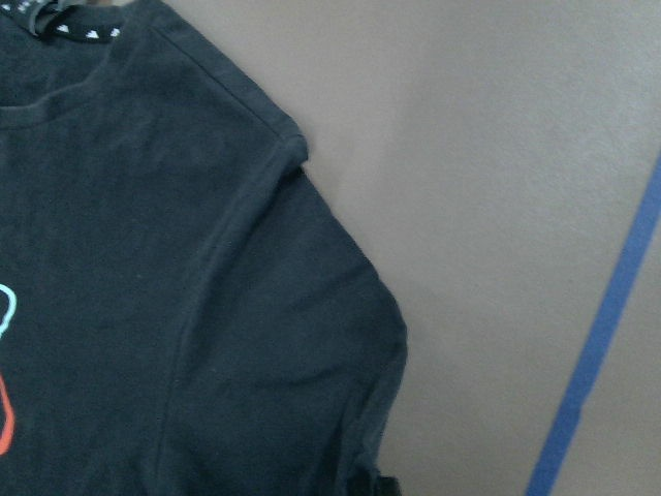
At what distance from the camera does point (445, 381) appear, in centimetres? About 23.4 cm.
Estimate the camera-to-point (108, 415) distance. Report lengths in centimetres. About 26.0 cm.
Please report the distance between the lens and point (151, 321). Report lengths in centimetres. About 26.2 cm.
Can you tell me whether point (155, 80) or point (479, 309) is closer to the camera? Point (479, 309).
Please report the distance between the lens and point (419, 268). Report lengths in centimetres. About 24.5 cm.
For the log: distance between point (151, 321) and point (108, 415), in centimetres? About 5.6 cm.
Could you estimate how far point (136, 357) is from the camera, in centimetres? About 26.1 cm.
